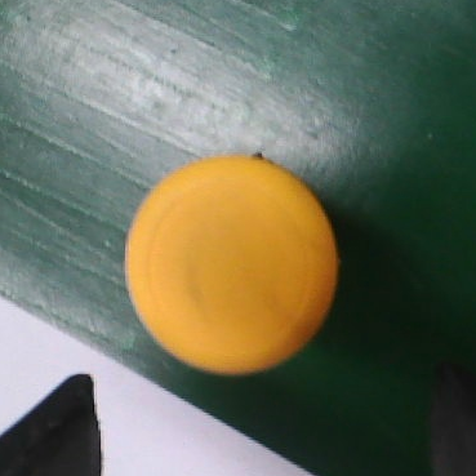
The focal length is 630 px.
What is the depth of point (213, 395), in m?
0.192
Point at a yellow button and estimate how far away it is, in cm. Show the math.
Location: (232, 253)
Edge pixels: (231, 156), (231, 373)
Size in pixels = 373 − 156 = 217 px
Physical size ≈ 4.4 cm
Distance = focal length × physical size / size in pixels = 630 × 4.4 / 217 = 12.8 cm
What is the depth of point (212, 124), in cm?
18.5
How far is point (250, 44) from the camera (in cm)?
18.2
